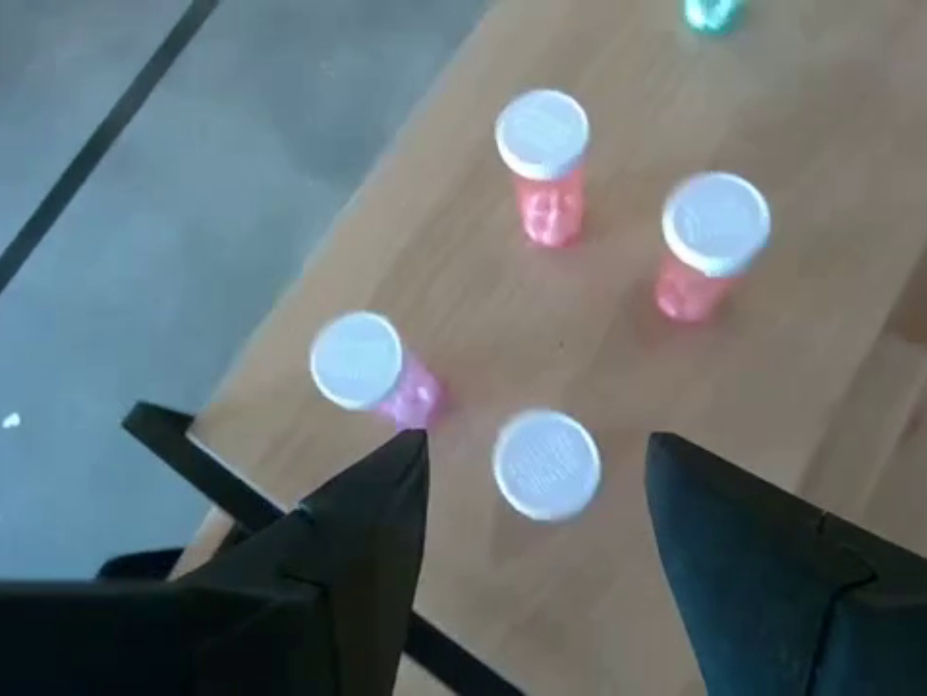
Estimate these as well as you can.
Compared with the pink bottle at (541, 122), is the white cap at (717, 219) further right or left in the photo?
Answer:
right
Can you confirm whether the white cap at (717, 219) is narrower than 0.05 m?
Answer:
yes
